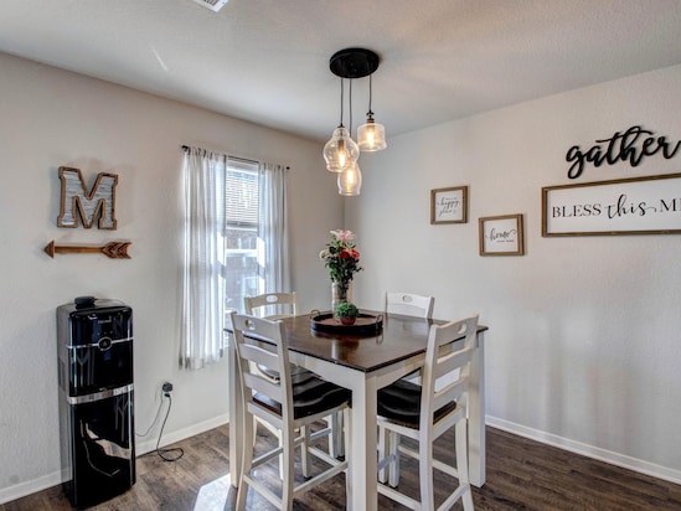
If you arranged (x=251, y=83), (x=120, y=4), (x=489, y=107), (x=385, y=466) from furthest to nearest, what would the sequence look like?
1. (x=489, y=107)
2. (x=251, y=83)
3. (x=385, y=466)
4. (x=120, y=4)

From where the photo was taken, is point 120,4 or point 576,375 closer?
point 120,4

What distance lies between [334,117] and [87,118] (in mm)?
1707

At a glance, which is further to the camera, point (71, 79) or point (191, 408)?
point (191, 408)

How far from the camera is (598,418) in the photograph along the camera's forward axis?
100 inches

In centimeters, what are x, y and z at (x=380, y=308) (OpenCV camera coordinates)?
(39, 53, 383)

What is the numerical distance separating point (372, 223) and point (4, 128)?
2807 mm

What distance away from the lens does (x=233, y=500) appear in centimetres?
207

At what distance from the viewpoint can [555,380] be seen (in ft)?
8.94

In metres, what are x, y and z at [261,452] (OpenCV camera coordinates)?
(-0.53, 1.32, 2.56)

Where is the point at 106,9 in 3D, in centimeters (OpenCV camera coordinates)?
(-104, -109, 169)

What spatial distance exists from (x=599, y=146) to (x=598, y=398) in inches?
64.9

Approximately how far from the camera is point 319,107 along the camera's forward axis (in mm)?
2877

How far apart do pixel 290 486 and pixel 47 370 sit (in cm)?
158

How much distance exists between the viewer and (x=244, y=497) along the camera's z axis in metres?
1.91

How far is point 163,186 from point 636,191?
3081 millimetres

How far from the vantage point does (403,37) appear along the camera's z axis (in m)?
1.94

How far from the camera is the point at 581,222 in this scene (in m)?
2.59

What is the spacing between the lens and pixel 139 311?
256cm

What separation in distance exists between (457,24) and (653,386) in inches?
93.7

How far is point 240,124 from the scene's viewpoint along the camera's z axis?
10.3 ft

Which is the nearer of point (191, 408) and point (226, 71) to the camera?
point (226, 71)

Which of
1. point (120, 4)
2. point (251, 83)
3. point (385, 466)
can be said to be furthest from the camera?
point (251, 83)
